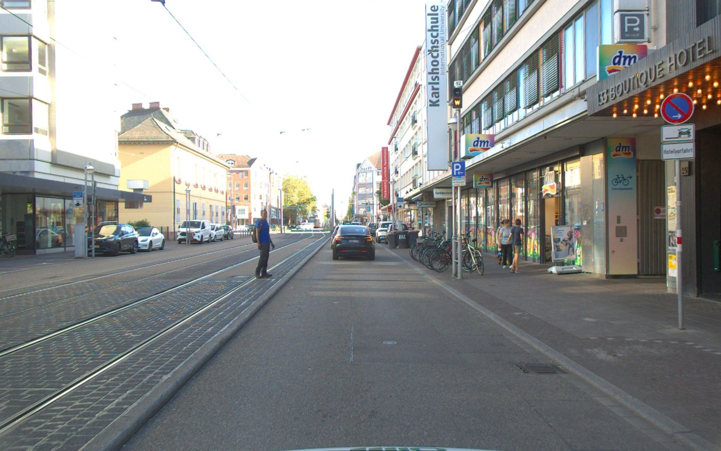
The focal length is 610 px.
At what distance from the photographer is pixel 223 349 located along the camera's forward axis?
735cm

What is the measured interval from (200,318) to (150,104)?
6919 centimetres

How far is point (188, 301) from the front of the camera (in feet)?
38.7

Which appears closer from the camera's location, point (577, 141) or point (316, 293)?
point (316, 293)

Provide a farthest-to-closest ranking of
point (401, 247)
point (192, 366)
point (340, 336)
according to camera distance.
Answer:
point (401, 247)
point (340, 336)
point (192, 366)

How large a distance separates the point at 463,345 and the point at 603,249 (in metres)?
9.21

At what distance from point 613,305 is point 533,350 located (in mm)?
3754

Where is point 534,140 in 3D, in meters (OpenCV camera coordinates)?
(4.47, -2.07, 16.16)

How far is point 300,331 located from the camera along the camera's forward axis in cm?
890

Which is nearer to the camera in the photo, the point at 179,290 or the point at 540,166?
the point at 179,290

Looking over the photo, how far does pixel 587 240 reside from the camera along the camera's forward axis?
16.8 metres

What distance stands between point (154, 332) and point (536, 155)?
46.9 feet

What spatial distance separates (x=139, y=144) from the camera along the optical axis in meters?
56.5

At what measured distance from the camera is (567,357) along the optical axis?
725 cm

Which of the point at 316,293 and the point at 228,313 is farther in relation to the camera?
the point at 316,293

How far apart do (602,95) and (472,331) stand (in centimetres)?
512

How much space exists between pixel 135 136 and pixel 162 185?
5.10 metres

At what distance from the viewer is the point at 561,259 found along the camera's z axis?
20.7m

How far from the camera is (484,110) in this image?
2855cm

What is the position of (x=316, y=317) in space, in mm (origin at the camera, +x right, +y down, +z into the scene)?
(-836, 1525, 10152)

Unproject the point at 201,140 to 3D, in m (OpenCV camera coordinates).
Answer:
(-19.90, -9.34, 73.29)

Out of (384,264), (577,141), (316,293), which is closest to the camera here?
(316,293)

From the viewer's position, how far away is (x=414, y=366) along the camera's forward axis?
264 inches
